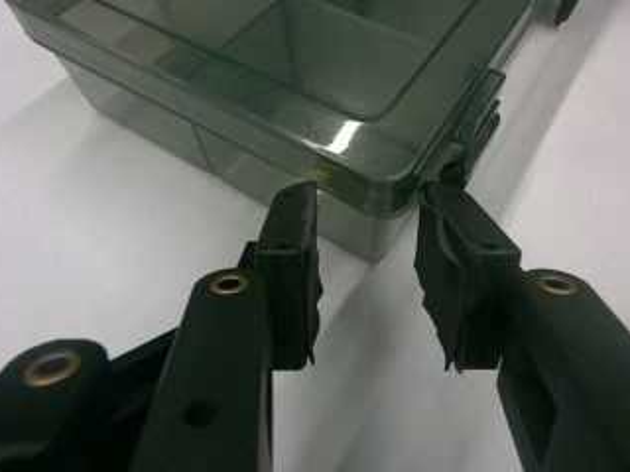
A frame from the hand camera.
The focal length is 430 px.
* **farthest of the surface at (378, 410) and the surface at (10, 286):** The surface at (10, 286).
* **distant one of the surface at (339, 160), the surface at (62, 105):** The surface at (62, 105).
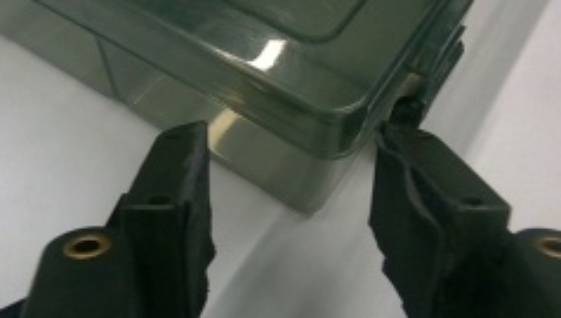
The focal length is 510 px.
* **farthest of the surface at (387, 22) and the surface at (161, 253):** The surface at (387, 22).
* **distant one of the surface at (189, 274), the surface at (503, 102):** The surface at (503, 102).
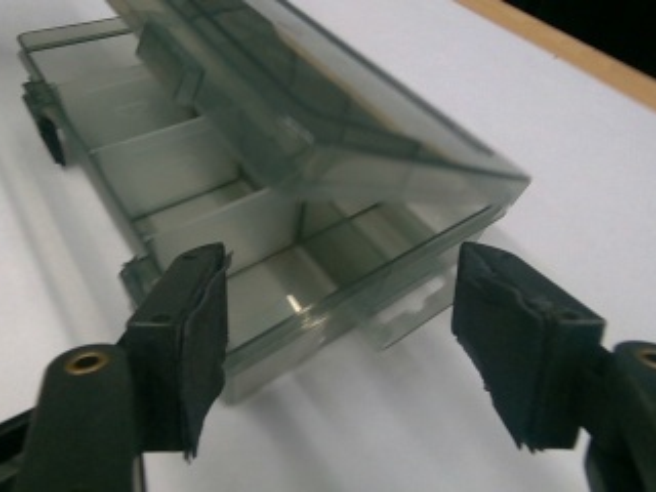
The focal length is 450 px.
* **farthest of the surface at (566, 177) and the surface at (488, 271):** The surface at (566, 177).
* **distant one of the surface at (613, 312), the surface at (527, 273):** The surface at (613, 312).
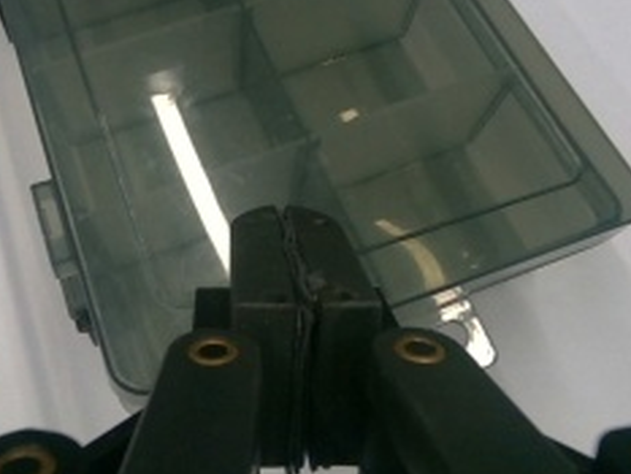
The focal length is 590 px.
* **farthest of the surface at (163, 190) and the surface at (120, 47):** The surface at (163, 190).
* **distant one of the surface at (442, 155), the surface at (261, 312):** The surface at (442, 155).
